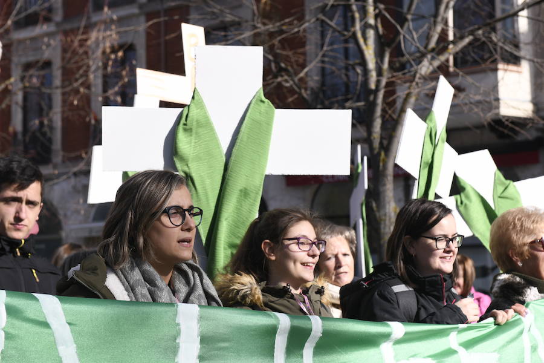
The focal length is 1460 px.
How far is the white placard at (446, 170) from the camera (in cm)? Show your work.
Edges: (452, 147), (441, 197)
True span: about 33.5 cm
Span in pixels = sqrt((452 - 441)^2 + (197 - 147)^2) = 51 px
Distance from the camera = focal length * true span / span in pixels = 1460 * 33.5 / 51 = 959.0 cm
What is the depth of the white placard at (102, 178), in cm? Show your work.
Edges: (101, 145), (95, 204)
True span: about 33.4 cm
Span in pixels = sqrt((101 - 95)^2 + (204 - 145)^2) = 59 px
Distance from the camera = focal length * true span / span in pixels = 1460 * 33.4 / 59 = 826.5 cm
